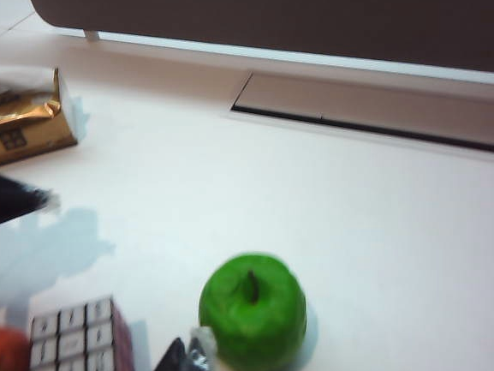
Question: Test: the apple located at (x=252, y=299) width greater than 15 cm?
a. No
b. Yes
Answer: a. No

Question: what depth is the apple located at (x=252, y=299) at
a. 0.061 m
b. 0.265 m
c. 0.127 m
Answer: b. 0.265 m

